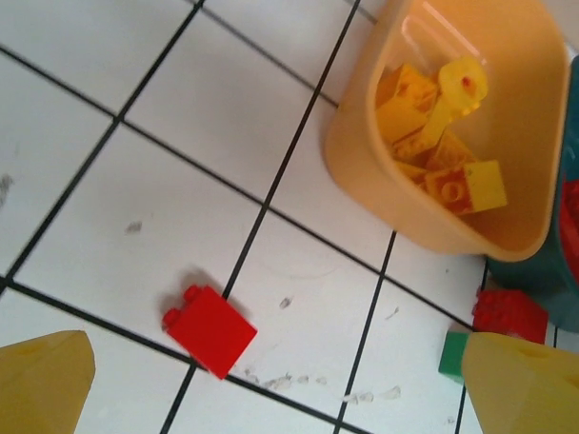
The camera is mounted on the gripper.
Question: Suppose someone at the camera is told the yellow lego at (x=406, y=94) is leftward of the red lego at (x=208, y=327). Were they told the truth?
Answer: no

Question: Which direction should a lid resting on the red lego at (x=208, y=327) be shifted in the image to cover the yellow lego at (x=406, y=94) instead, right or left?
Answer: right

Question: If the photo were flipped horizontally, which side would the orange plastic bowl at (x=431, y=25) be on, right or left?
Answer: left

